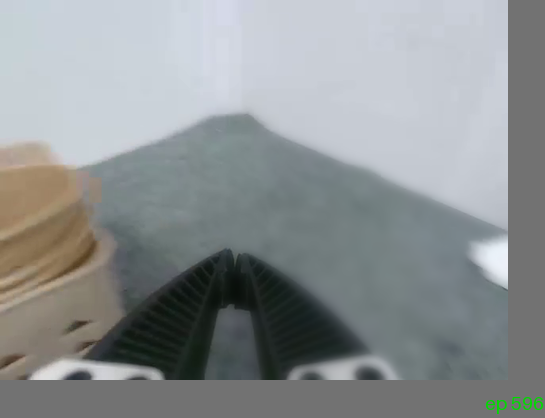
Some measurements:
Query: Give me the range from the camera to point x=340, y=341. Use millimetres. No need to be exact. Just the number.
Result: 86
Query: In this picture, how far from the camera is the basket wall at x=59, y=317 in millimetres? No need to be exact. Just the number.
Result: 153
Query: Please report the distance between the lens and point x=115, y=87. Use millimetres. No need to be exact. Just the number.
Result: 475
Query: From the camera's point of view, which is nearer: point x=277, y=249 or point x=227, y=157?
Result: point x=277, y=249
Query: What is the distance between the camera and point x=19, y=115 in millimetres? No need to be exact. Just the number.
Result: 413
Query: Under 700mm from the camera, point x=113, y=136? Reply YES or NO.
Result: YES
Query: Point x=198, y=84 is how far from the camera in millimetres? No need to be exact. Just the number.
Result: 559
